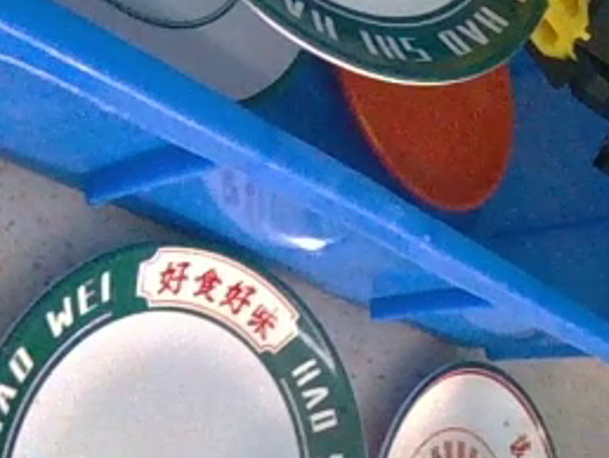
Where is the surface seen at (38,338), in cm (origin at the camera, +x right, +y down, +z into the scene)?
(-8.0, 3.3, 27.9)

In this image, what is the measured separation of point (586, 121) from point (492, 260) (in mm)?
181

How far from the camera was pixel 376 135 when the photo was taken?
402 millimetres

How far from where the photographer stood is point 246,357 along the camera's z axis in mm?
350

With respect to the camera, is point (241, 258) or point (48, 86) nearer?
point (48, 86)

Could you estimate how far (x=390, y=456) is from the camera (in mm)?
396

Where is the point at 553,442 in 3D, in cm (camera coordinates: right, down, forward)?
(15.0, 12.8, 53.5)

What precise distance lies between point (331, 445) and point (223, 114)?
0.597 feet

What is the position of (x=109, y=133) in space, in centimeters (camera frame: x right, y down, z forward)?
(-5.2, -2.5, 25.7)

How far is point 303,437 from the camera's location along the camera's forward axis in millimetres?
364

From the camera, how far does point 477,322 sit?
395 millimetres

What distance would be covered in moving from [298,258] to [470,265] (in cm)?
7.1

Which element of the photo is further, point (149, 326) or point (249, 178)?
point (149, 326)

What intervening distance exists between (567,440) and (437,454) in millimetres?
150

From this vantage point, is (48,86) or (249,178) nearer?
(48,86)

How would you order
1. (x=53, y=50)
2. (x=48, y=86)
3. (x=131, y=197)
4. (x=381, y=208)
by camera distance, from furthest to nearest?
(x=131, y=197)
(x=381, y=208)
(x=48, y=86)
(x=53, y=50)

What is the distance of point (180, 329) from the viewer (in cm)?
33.0

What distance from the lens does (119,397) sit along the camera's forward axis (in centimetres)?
30.8

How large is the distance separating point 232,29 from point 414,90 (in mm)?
117

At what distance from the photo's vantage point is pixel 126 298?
309 millimetres

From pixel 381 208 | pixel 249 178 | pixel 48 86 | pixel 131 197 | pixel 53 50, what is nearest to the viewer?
pixel 53 50

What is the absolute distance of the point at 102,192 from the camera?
0.965 feet

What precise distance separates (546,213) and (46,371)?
0.902 ft
